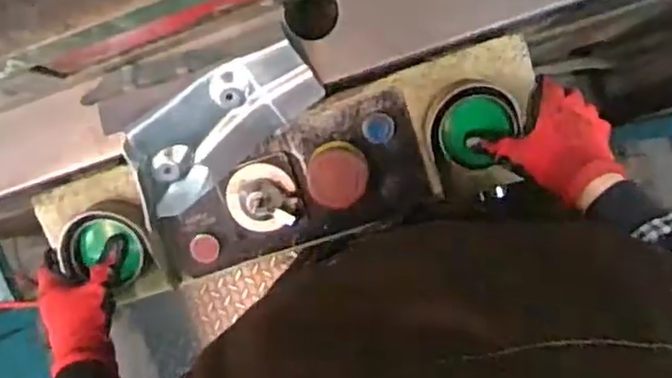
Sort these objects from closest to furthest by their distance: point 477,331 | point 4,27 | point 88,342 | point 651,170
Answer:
point 477,331 → point 4,27 → point 88,342 → point 651,170

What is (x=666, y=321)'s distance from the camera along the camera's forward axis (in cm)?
29.3

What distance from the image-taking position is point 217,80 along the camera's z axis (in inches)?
24.16

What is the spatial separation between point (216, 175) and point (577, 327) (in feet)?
1.381

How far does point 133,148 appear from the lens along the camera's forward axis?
602 mm

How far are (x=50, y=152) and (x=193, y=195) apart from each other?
0.491 feet

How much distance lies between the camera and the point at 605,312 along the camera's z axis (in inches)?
12.10

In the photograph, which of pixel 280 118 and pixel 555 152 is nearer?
pixel 555 152

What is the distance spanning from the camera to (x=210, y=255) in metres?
0.676

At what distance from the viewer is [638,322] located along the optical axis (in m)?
0.297

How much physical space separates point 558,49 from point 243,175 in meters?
0.944

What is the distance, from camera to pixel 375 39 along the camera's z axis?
0.618 meters

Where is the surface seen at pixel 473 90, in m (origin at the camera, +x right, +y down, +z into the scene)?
(0.119, -0.085, 0.589)

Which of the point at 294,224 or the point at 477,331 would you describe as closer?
the point at 477,331

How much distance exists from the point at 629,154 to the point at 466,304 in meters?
1.374

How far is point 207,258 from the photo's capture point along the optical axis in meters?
0.676

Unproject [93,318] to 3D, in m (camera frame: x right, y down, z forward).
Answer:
(-0.219, 0.117, 0.616)

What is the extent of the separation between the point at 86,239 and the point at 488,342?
497mm

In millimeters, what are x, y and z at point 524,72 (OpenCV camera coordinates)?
(172, -106, 623)

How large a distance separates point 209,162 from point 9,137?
0.197 m

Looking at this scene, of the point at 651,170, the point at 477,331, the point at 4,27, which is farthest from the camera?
the point at 651,170

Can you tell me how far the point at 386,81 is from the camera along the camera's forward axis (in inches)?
24.89

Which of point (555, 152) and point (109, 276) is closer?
point (555, 152)
